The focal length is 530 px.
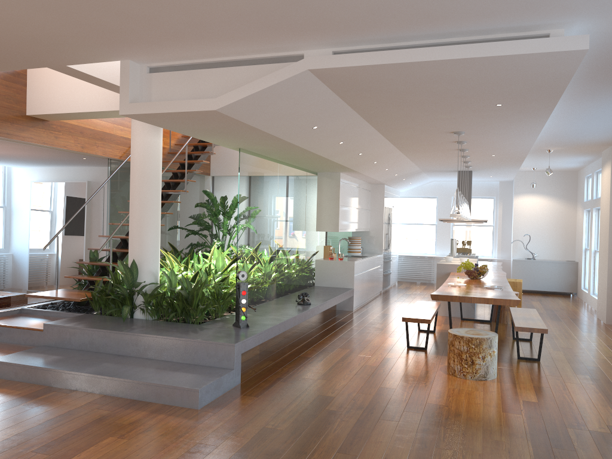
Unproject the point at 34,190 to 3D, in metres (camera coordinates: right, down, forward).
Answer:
(-5.15, -0.73, 10.04)

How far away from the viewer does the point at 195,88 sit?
13.9 ft

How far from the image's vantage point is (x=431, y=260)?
1323cm

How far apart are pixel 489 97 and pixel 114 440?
3865mm

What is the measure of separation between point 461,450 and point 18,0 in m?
3.88

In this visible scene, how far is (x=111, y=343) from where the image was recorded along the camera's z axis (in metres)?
4.96

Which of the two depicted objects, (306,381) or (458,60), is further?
(306,381)

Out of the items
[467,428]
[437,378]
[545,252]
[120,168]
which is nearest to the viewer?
[467,428]

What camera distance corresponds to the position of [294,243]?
7.89 metres

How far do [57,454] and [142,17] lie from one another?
2.74 meters

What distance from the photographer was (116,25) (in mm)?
3531

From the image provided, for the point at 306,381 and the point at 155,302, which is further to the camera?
the point at 155,302

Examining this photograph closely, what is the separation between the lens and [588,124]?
21.1 feet

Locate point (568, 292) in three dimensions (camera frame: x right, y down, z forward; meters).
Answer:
(5.81, 1.40, 11.76)

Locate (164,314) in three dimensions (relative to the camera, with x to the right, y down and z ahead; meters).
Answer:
(-1.62, 0.97, 6.06)

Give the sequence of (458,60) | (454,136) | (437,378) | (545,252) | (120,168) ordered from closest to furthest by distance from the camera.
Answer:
(458,60) → (437,378) → (454,136) → (120,168) → (545,252)

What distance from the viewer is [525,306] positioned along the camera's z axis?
9.67 meters

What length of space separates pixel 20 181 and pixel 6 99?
5.04 metres

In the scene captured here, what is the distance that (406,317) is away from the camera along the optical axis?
237 inches

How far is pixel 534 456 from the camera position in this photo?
3.32 metres

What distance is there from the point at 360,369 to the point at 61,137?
180 inches

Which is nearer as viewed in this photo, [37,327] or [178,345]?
[178,345]

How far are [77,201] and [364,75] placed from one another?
293 inches
